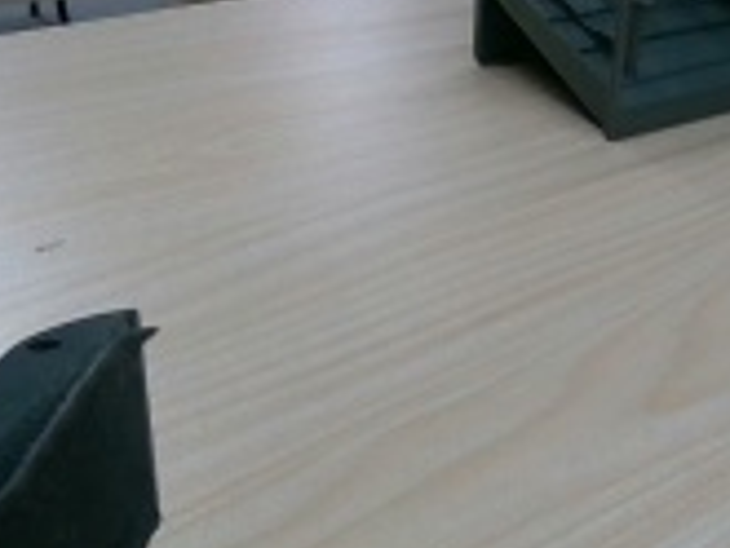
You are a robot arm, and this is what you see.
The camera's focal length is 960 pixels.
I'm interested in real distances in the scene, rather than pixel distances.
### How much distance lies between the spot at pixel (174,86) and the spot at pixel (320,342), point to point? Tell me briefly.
191 mm or so.

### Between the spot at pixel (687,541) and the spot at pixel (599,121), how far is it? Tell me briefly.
Just about 220 mm.

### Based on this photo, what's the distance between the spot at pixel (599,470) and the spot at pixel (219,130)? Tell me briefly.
Roughly 215 mm in a straight line.

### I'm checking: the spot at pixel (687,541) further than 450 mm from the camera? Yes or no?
no

